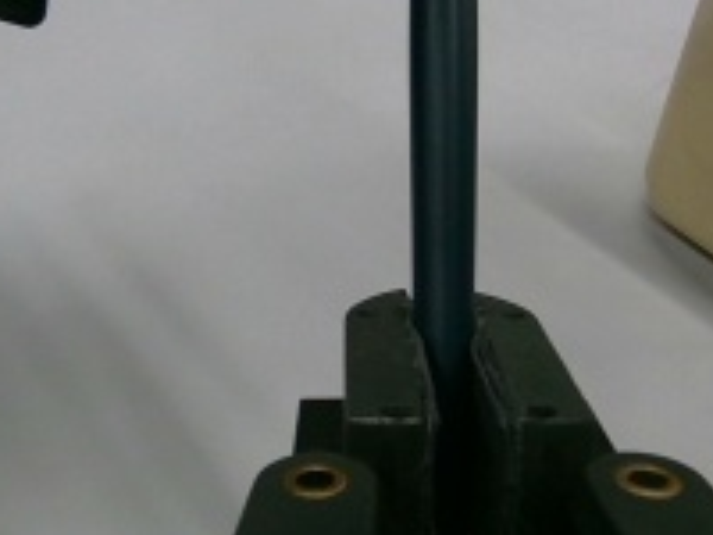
Compute the depth of the spot at <379, 230> in camera coordinates. Use metres. Leave out the unit.

0.259

Distance of the spot at <44, 126> relative to the spot at <190, 458>? Use metres. Leave out the unit.

0.167

Depth estimate for the spot at <190, 458>, please. Use metres. Leave out the unit.

0.195

Please report the distance between the lens and the spot at <165, 404>. Use metres. Leave out the unit.

0.207

Report the depth value at the spot at <44, 126>. Use metres. Leave out the unit.

0.302

ok so the spot at <108, 55> and the spot at <572, 426>, which one is further away from the camera in this shot

spot at <108, 55>

Tell me how far it is between the spot at <379, 230> and the spot at <165, 404>. Use metres. Leave out the unit.

0.093

